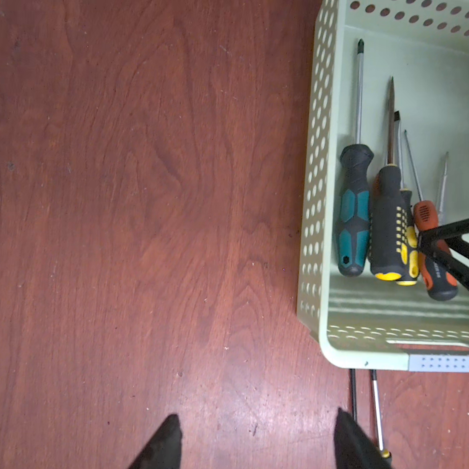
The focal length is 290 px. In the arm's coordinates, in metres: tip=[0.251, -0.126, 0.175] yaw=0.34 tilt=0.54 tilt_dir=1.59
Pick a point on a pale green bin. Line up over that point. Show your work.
Pale green bin: pixel (458, 49)
Going straight down, the gripper lands at: (228, 323)
Error right in the picture ≈ 0.234 m
Error up in the picture ≈ 0.256 m
Picture right, in the arm's axes = (cos(yaw), sin(yaw)) = (cos(0.34), sin(0.34)) = (0.943, 0.333)
Picture up, in the arm's axes = (-sin(yaw), cos(yaw)) = (-0.333, 0.943)
Move = error right * picture right + error up * picture up = 0.234 * (0.943, 0.333) + 0.256 * (-0.333, 0.943) = (0.135, 0.319) m
Target = tip + move = (0.251, -0.126) + (0.135, 0.319) = (0.386, 0.193) m
Distance to move = sqrt(0.135^2 + 0.319^2) = 0.346 m
Lined up to begin with (within 0.02 m)? 0.346 >= 0.02, so no
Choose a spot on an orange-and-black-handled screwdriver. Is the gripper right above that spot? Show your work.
Orange-and-black-handled screwdriver: pixel (441, 283)
Going straight down, the gripper lands at: (228, 323)
Error right in the picture ≈ 0.184 m
Error up in the picture ≈ 0.034 m
Picture right, in the arm's axes = (cos(yaw), sin(yaw)) = (cos(0.34), sin(0.34)) = (0.943, 0.333)
Picture up, in the arm's axes = (-sin(yaw), cos(yaw)) = (-0.333, 0.943)
Move = error right * picture right + error up * picture up = 0.184 * (0.943, 0.333) + 0.034 * (-0.333, 0.943) = (0.162, 0.093) m
Target = tip + move = (0.251, -0.126) + (0.162, 0.093) = (0.413, -0.033) m
Distance to move = sqrt(0.162^2 + 0.093^2) = 0.187 m
Lined up (within 0.02 m)? 0.187 >= 0.02, so no
